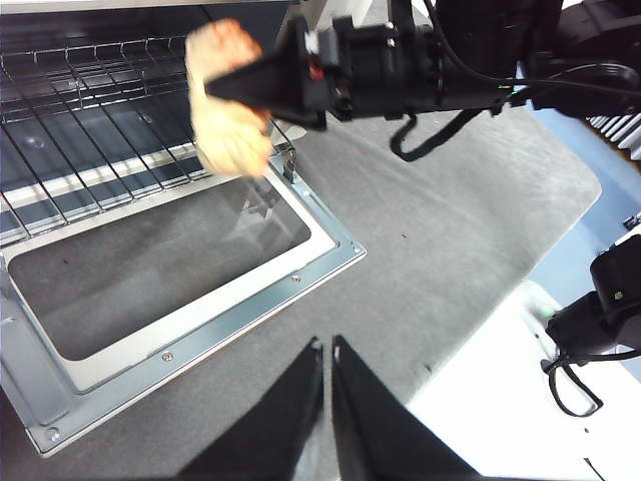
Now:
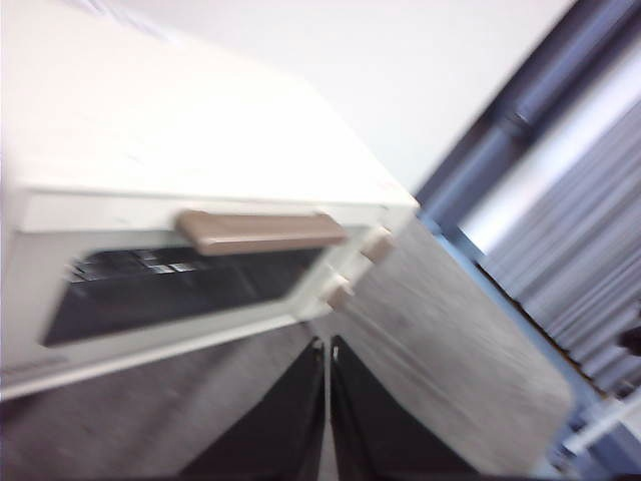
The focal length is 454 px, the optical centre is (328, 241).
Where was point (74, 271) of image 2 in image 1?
out of view
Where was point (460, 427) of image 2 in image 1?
[459, 228]
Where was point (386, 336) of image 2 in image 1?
[381, 151]
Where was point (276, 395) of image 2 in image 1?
on the gripper
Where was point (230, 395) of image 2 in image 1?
[209, 223]
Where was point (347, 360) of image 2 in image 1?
on the gripper
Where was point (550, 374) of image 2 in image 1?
[574, 168]
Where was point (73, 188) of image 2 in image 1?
out of view
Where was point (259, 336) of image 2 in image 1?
hidden
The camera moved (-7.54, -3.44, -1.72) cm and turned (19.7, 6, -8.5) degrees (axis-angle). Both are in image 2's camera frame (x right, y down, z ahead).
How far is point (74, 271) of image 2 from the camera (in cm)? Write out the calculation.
Match in image 1: out of view, so can't triangulate
Depth by eye ≈ 24.2 cm
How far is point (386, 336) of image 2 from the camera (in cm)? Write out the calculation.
Match in image 1: (381, 151)
Lens distortion: small
With the camera's turn undone = (381, 151) rotated by (-19.7, -6, 8.5) degrees = (334, 314)
Shift in x = 334 − 386 = -52 px
Pixels from centre = 334 − 328 = 6 px
Depth = (focal length × move right − pixels from centre × move ahead) / shift = (454 × (-7.54) − 6 × (-1.72)) / (-52) = (-3423.16 − (-10.32)) / (-52) = -3412.84 / (-52) = 65.6 cm
